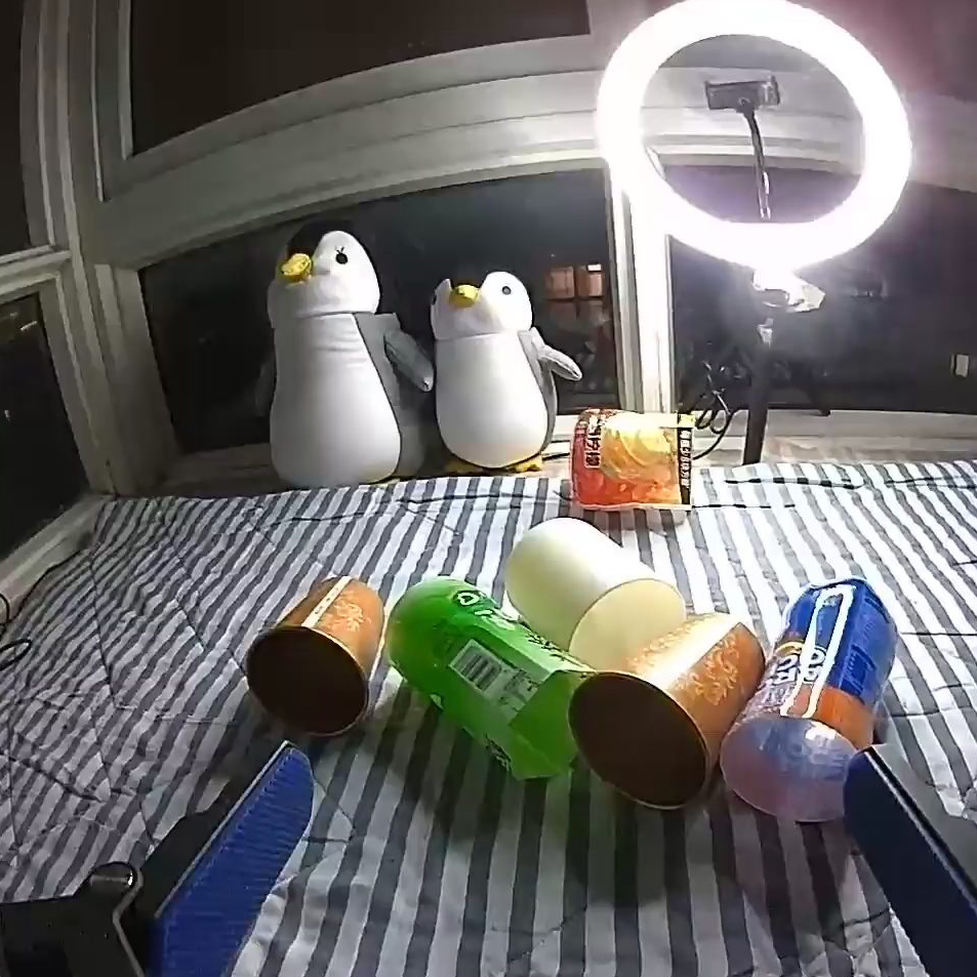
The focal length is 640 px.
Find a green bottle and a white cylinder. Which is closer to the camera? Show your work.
Green bottle: pixel (489, 674), depth ≈ 29.4 cm
White cylinder: pixel (574, 585), depth ≈ 33.6 cm
Compare the depths: 29.4 < 33.6
Closer to the camera: green bottle
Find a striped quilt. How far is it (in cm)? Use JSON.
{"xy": [489, 974], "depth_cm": 21.4}
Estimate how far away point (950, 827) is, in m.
0.077
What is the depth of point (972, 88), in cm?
43.3
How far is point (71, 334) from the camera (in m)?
0.622
